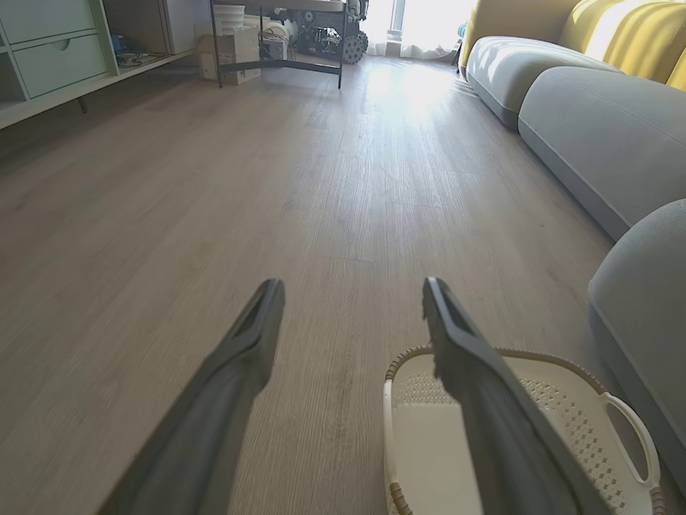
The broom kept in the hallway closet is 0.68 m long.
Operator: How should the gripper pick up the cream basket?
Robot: Grip it by its rim or handle.
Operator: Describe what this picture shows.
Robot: A gripper's two dark fingers reach over a wood-look floor with a cream perforated basket at the lower right, a grey and yellow sofa along the right side, and a cabinet and a table farther back.
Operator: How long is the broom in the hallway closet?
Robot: 0.68 m
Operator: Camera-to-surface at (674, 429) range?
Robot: ~43.3 cm
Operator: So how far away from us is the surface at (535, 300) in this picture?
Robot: ~78.4 cm
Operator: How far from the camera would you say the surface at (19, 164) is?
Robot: ~117.8 cm
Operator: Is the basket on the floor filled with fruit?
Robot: No, the basket looks empty.
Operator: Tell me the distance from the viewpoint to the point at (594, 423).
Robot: ~43.9 cm
